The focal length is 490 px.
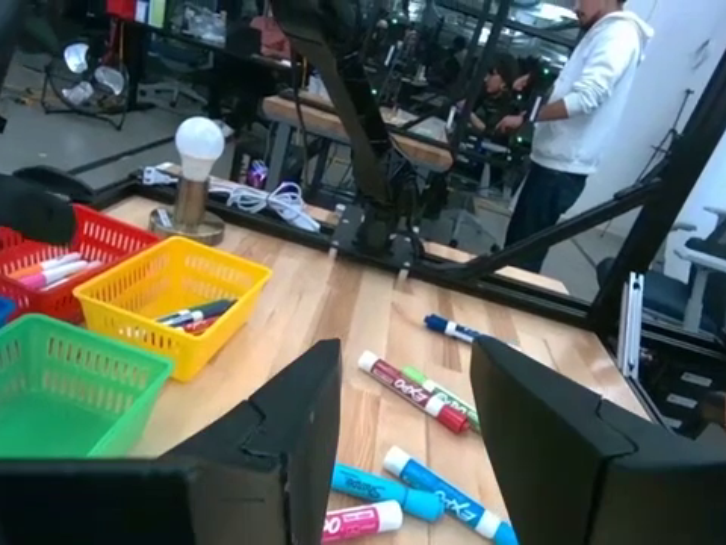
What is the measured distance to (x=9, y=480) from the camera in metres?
0.035

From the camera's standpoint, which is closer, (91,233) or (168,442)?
(168,442)

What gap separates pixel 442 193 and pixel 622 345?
300.2 centimetres

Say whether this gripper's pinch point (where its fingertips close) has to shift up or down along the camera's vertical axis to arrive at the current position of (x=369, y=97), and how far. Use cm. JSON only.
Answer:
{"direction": "up", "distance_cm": 21.9}

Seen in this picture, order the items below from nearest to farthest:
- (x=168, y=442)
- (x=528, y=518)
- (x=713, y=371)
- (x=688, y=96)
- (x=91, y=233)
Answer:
(x=528, y=518), (x=168, y=442), (x=91, y=233), (x=713, y=371), (x=688, y=96)

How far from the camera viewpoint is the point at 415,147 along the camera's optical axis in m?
1.925

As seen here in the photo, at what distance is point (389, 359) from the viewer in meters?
0.521

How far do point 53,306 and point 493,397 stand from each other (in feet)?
1.273

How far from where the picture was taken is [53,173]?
0.596 meters

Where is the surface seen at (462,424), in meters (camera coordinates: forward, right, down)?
(0.438, 0.089, 0.137)

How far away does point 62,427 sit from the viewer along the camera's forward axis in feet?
1.088

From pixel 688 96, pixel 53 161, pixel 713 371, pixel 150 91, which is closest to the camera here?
pixel 713 371

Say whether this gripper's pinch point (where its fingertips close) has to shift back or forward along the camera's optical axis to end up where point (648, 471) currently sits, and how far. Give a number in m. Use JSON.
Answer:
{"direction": "back", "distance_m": 0.057}

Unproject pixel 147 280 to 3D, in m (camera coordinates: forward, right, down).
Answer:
(0.477, -0.210, 0.008)

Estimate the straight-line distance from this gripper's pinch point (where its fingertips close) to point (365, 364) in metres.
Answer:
0.385

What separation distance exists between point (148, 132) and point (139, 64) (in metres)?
0.543

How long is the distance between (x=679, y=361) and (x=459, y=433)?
490 millimetres

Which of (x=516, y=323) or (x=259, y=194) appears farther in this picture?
(x=259, y=194)

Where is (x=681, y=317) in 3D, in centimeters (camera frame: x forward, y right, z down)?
(193.3, 127.4, 17.8)

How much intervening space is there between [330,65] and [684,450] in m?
0.503

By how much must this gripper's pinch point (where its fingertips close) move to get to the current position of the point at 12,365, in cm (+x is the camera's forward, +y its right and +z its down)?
(22.1, -24.9, 4.3)

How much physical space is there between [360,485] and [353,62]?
40.4cm

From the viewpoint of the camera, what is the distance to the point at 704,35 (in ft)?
12.074

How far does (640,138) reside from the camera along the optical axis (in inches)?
157.16

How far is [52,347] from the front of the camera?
1.123 ft

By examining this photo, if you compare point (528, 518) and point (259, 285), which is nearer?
point (528, 518)

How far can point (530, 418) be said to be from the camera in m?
0.077
